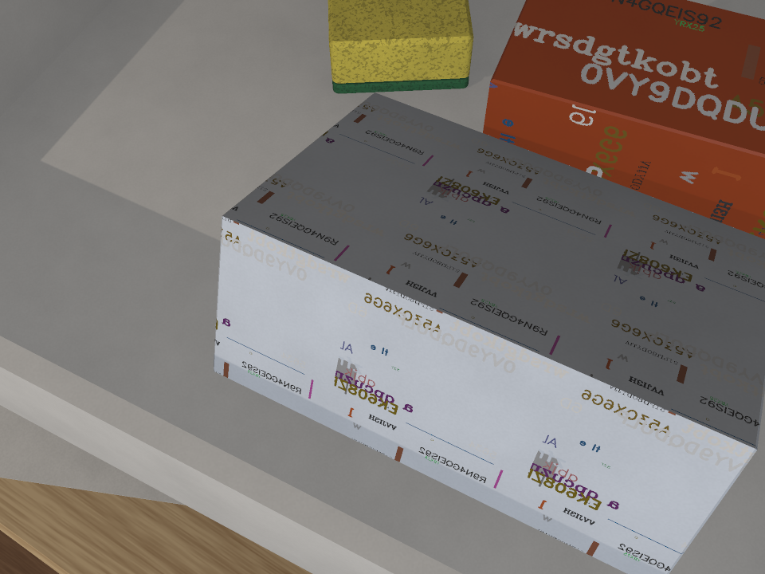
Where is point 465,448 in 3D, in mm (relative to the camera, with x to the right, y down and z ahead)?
(25, 49, 249)

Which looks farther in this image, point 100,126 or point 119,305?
point 100,126

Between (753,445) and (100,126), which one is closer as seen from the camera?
(753,445)

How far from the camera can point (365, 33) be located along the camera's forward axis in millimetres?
373

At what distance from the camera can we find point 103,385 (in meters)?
0.324

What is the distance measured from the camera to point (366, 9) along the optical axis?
38.1 cm

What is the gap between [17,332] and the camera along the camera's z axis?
1.101 ft

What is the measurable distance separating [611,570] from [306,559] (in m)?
0.106

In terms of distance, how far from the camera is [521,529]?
0.294 m

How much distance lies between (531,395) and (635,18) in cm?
16.2

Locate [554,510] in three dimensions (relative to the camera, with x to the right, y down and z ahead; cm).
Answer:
(5.1, 6.7, 24.7)

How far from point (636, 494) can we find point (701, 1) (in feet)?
0.988

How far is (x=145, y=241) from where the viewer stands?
35.7 cm

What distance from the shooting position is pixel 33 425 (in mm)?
319

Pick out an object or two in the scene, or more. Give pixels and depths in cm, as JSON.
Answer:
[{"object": "box", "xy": [503, 328], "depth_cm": 22.4}]

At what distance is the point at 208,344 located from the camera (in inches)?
13.07

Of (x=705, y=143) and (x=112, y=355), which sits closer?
(x=705, y=143)

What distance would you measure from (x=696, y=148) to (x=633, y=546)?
0.135 metres
